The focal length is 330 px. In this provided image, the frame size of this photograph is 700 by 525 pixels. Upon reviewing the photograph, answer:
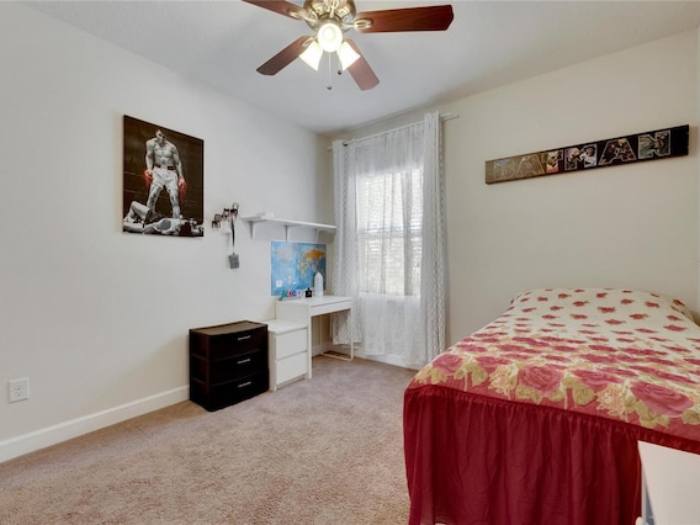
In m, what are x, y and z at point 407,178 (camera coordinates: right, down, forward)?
(0.58, -0.86, 3.33)

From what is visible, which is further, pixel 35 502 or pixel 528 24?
pixel 528 24

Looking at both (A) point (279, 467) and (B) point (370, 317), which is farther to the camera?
(B) point (370, 317)

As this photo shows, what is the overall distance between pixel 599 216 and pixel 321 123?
2.75 m

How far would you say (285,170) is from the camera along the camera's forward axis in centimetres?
350

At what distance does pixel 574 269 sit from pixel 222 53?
3134 mm

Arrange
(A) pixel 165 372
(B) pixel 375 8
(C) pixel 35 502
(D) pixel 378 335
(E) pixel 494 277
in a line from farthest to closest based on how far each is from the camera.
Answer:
1. (D) pixel 378 335
2. (E) pixel 494 277
3. (A) pixel 165 372
4. (B) pixel 375 8
5. (C) pixel 35 502

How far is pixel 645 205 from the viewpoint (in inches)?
93.6

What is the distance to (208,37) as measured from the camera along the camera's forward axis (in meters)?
2.20

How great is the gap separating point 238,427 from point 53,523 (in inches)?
37.9

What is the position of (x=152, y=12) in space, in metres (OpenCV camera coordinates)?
(-1.21, -1.52, 1.97)

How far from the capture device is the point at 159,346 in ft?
8.09

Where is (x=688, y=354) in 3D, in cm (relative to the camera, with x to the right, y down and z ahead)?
(142, 39, 141)

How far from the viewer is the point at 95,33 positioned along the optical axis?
2.13 metres

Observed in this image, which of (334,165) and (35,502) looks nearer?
(35,502)

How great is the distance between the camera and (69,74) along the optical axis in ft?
6.71

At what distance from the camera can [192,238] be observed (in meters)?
2.67

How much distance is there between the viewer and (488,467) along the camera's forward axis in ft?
3.92

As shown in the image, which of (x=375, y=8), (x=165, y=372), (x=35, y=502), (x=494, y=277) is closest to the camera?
(x=35, y=502)

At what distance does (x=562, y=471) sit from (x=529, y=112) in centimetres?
274

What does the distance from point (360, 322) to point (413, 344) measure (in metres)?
0.66

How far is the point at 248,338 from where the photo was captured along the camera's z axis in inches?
104

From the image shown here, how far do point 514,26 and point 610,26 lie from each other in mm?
634
